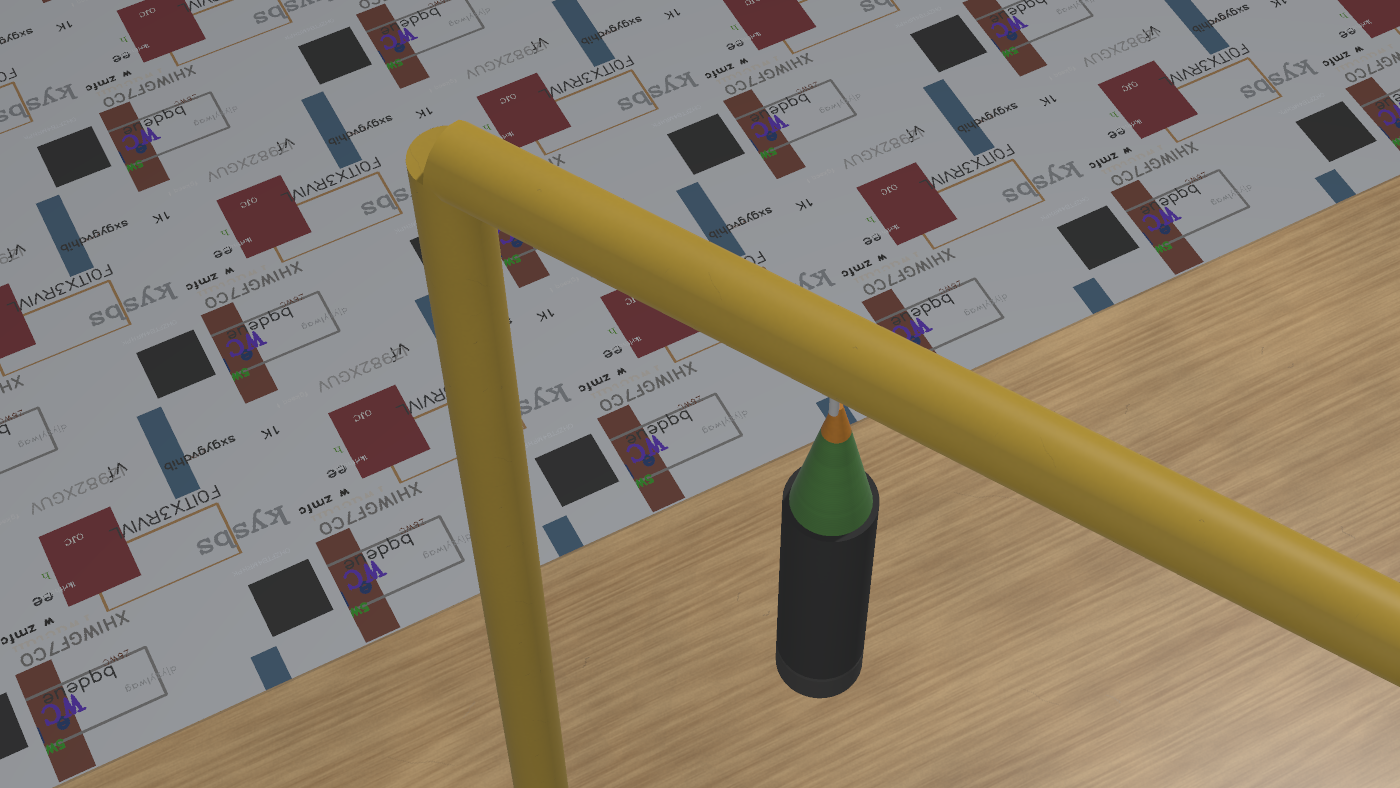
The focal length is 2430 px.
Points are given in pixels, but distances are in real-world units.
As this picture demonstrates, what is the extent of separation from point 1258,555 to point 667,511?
0.551 meters

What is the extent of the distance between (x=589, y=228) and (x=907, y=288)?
159.3cm

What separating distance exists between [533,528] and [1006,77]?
1.646 meters

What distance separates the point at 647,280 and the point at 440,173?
3.8 cm

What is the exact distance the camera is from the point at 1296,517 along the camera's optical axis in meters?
0.870

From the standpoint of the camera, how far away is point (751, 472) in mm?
882

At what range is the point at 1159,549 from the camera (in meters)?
0.336

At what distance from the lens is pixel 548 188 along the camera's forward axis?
0.365 metres

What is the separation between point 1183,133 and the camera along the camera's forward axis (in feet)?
6.654

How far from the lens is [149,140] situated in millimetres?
2032

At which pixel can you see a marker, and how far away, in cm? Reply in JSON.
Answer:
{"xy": [826, 564], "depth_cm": 39.4}

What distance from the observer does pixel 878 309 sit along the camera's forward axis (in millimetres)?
1932

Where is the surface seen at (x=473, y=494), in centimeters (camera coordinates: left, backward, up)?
(4.2, -45.1, -1.9)

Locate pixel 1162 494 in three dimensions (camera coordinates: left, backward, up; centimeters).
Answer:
(-6.4, -33.5, -1.4)

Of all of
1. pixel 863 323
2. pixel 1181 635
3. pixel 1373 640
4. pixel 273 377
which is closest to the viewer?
pixel 1373 640

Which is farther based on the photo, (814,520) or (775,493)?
(775,493)

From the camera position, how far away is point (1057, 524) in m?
0.870

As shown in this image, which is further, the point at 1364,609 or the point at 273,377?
the point at 273,377
